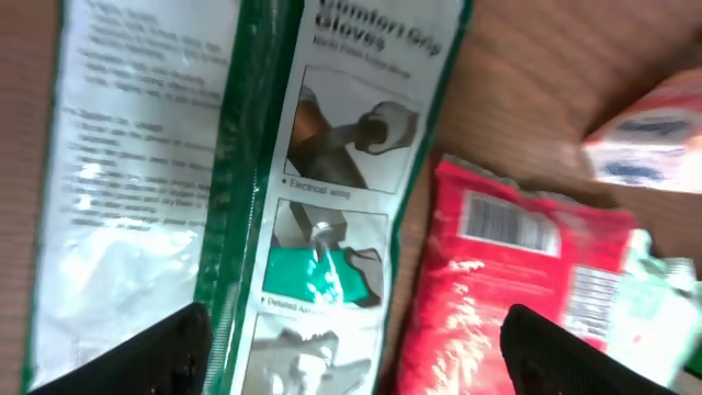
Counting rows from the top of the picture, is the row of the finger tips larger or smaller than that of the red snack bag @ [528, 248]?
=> larger
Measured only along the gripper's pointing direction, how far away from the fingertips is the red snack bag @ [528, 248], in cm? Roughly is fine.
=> 5 centimeters
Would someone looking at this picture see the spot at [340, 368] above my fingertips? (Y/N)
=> N
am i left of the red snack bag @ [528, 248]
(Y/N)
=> Y
